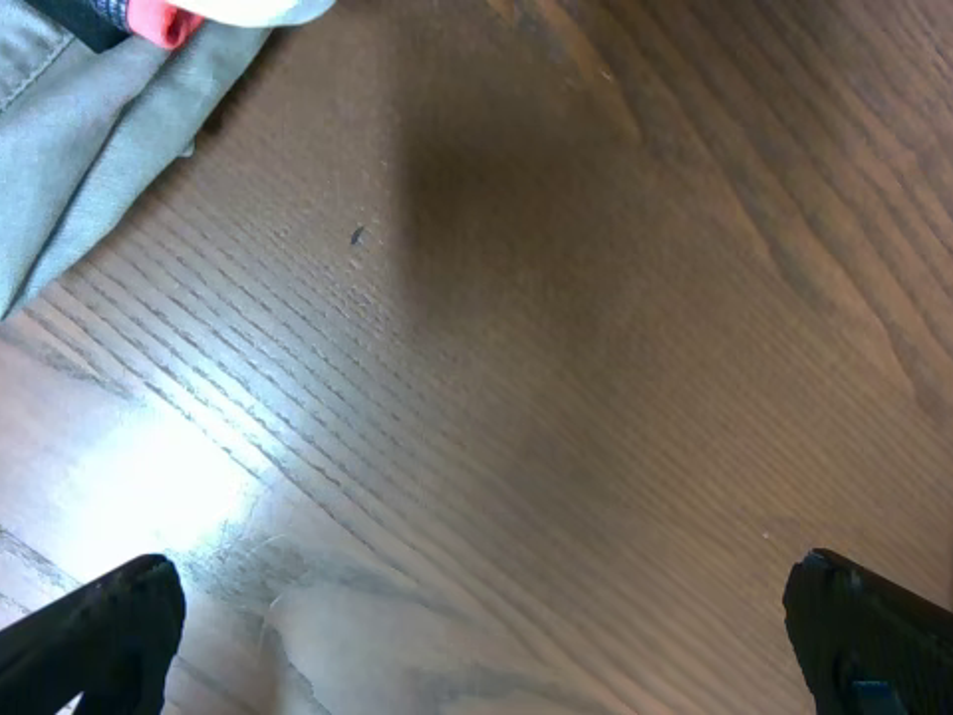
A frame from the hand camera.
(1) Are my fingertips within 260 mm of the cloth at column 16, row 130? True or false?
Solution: True.
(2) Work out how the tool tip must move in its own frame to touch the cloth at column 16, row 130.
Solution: Left 117 mm, up 53 mm, forward 97 mm.
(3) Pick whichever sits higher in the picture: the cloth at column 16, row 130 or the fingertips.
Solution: The cloth at column 16, row 130.
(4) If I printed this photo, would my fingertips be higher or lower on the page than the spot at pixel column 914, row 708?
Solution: Higher.
